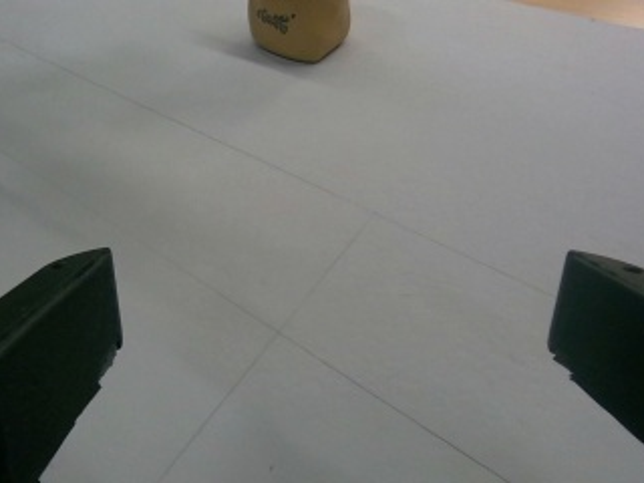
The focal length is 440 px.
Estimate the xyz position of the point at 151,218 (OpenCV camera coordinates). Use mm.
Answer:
(-103, -14, 257)

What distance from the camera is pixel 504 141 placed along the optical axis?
0.296 m

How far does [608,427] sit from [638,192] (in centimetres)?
15.0

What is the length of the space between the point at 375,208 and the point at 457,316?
79 millimetres

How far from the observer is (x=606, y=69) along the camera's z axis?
0.347 meters

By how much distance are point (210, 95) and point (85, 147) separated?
3.92 inches

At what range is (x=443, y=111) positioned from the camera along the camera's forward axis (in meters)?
0.317

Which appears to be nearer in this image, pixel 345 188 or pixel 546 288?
pixel 546 288

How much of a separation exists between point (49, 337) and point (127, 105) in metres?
0.309

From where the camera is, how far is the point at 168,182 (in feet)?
0.905

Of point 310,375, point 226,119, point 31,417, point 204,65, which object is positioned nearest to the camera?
point 31,417

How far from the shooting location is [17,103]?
33.2cm

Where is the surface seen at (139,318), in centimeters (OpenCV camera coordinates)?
(-9.3, 3.9, 21.7)

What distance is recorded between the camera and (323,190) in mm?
270

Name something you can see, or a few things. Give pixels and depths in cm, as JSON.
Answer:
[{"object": "pouch", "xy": [298, 29], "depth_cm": 33.3}]

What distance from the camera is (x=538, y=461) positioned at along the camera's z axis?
18.0cm

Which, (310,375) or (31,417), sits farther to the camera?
(310,375)

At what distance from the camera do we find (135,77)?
0.352 metres
